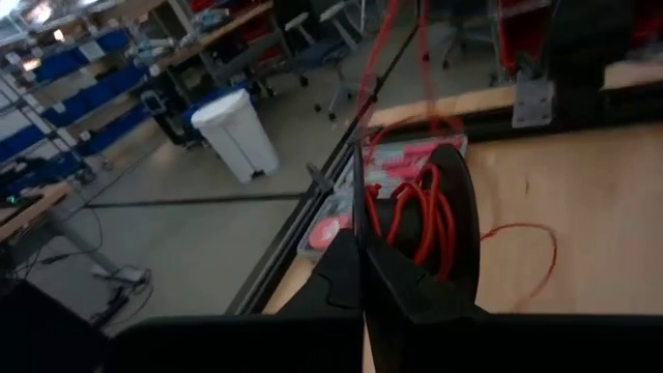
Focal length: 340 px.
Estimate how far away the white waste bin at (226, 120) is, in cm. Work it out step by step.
Actual span ≈ 63.3 cm
Edge pixels: (216, 100), (252, 178)
Span in pixels = √((252 − 216)² + (178 − 100)²) = 86 px
Distance from the camera = focal length × actual span / span in pixels = 340 × 63.3 / 86 = 250.3 cm
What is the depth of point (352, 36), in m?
2.70
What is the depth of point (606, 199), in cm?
36.4
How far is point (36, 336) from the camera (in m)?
1.50
